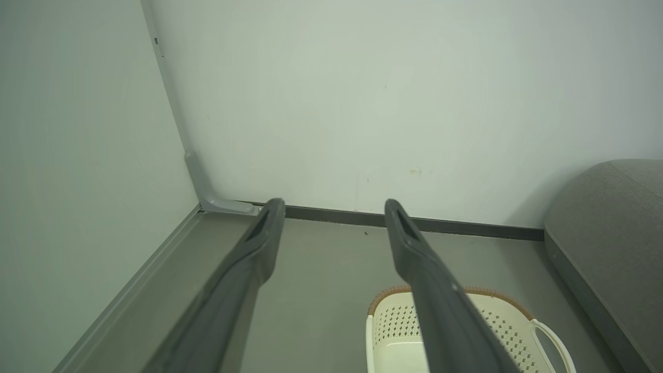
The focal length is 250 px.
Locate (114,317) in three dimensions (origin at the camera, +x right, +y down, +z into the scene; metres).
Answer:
(-0.475, 0.259, 0.494)

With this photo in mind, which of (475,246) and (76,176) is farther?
(475,246)

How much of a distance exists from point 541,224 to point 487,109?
43.9 cm

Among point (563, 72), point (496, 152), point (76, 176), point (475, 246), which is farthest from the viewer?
point (475, 246)

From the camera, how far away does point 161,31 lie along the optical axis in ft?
1.726

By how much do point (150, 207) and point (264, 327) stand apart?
38.7cm

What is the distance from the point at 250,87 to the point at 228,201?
1.127 feet

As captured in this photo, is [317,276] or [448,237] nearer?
[317,276]

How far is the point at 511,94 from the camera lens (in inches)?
21.15

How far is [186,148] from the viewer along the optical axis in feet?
2.215

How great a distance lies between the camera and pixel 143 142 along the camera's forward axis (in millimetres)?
532

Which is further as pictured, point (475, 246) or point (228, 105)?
point (475, 246)

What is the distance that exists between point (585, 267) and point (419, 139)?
1.547ft

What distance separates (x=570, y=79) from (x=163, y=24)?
0.885m

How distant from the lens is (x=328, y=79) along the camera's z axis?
560 millimetres

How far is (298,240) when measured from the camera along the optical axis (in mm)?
740

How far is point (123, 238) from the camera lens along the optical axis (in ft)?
1.646

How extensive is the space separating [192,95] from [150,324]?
543 mm

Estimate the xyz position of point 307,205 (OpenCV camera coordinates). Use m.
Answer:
(-0.093, 0.031, 0.790)

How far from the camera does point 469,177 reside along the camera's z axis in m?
0.675

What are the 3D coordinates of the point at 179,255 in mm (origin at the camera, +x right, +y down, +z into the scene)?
(-433, 162, 663)

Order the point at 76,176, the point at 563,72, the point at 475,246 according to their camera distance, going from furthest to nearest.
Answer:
the point at 475,246 → the point at 563,72 → the point at 76,176

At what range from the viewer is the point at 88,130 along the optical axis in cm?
41.1
